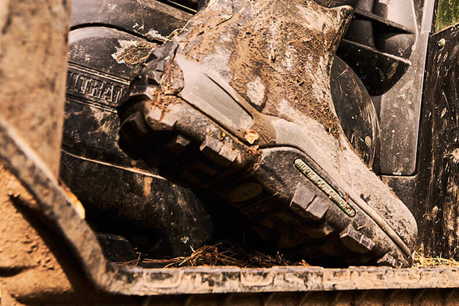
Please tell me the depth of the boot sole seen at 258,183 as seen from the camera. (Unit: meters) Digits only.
0.90
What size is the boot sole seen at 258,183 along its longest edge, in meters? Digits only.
0.29
